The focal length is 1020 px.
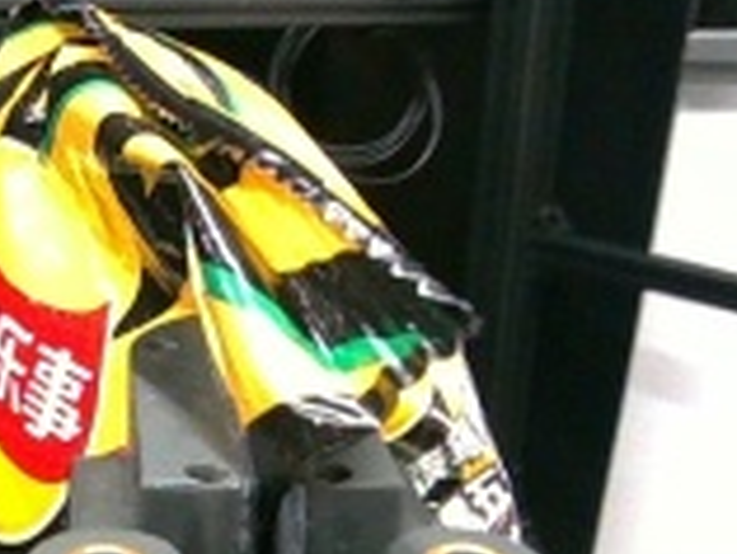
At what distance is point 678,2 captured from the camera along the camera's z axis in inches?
53.72

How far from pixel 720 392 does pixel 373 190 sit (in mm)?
586

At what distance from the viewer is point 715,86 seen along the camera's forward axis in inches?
61.94

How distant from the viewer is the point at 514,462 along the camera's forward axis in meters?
1.620

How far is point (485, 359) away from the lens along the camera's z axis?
156.0 centimetres

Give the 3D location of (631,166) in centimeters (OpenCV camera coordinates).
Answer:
(32.6, -14.0, 143.7)

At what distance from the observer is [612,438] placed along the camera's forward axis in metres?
1.536

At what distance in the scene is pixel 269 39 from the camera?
1.407 m

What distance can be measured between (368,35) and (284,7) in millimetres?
176

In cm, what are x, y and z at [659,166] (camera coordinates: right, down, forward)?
(35.4, -13.7, 141.5)

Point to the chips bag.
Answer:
(82, 246)

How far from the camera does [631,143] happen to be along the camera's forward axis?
1.432 m

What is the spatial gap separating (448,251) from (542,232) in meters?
0.137

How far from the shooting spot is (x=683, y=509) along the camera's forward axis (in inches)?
66.38
